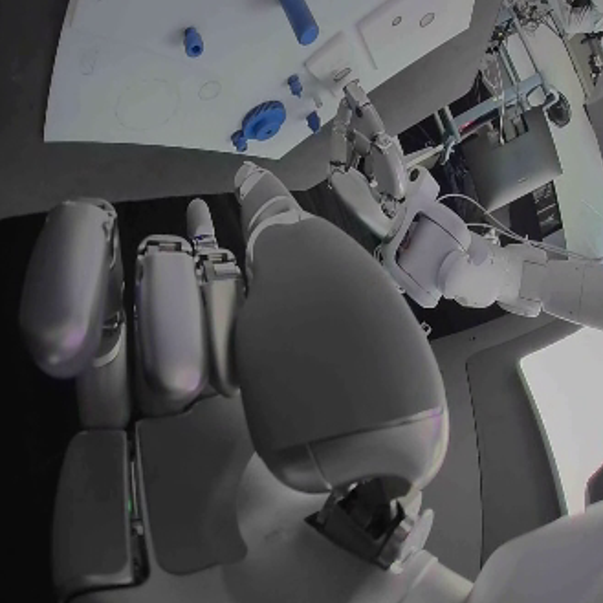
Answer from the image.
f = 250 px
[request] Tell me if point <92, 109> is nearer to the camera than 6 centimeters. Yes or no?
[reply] no
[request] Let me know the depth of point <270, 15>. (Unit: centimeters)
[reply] I'd say 12.6 centimeters.
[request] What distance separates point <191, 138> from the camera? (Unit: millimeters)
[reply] 244 millimeters or so.
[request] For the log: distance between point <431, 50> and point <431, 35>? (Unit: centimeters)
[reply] Estimated: 4.9 centimeters.
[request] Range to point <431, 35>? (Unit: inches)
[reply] 8.9 inches.
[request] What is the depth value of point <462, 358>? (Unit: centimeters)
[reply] Roughly 218.6 centimeters.
